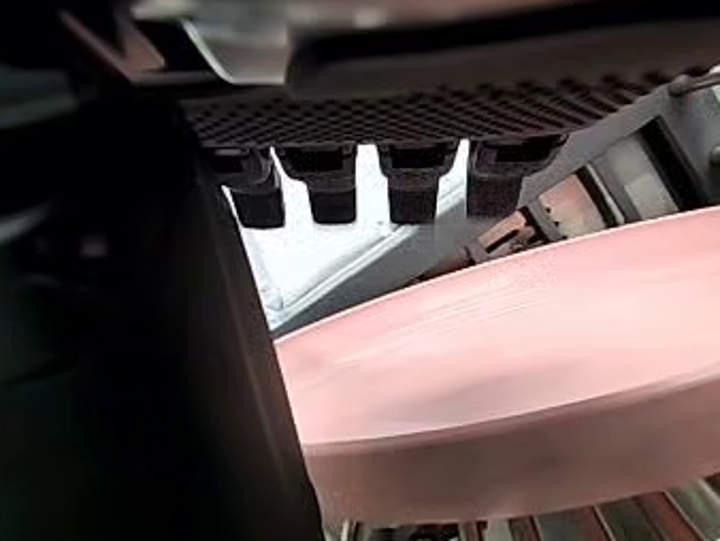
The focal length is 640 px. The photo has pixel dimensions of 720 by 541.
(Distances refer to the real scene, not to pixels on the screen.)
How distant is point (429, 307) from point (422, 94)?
0.710 feet

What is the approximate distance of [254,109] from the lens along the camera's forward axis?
0.250ft

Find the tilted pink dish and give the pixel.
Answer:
(629, 346)

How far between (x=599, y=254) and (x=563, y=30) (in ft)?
0.70

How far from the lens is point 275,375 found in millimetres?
72

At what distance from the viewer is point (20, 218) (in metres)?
0.05

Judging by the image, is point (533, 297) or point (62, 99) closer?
point (62, 99)

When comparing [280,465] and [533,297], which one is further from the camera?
[533,297]

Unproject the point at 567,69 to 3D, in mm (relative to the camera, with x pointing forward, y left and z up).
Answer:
(66, -21, 20)

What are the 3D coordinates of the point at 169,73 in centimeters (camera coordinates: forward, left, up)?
(6.2, 1.8, 1.8)

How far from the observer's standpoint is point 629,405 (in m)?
0.09

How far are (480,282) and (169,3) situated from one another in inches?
9.54

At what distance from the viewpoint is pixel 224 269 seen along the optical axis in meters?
0.06

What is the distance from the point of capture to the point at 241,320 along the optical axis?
0.06 meters

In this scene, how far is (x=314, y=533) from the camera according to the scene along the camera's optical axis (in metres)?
0.07

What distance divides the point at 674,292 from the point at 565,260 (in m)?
0.06

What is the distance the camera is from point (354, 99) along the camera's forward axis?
7.1 cm
